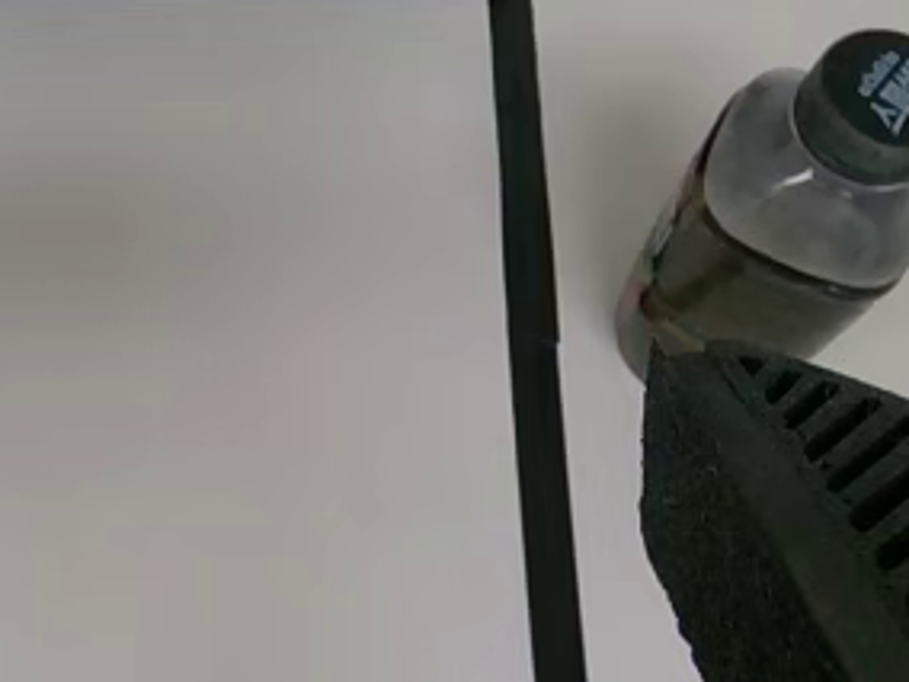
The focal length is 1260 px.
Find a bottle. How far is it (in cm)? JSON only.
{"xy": [792, 209], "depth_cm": 34.9}
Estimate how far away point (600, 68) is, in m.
0.52
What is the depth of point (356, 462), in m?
0.45
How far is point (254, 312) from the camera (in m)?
0.47
